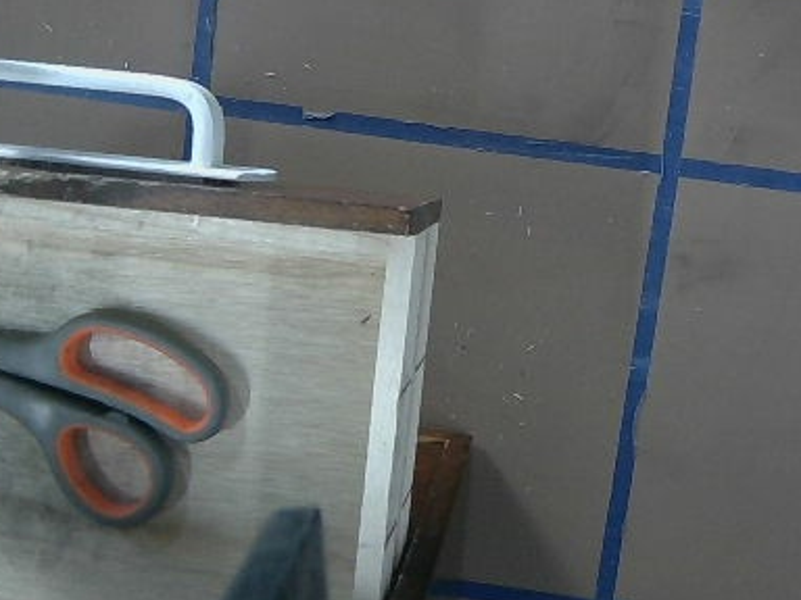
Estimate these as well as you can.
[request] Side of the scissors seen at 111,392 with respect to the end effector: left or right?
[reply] left
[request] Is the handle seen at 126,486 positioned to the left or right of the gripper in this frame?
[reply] left
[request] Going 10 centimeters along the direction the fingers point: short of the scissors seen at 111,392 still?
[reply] yep
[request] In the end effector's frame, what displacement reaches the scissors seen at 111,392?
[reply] 155 millimeters to the left; 30 millimeters down; 155 millimeters forward
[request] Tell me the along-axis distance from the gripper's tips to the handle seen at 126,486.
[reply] 161 millimeters
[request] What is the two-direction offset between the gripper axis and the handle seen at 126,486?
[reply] 154 millimeters to the left; 65 millimeters down
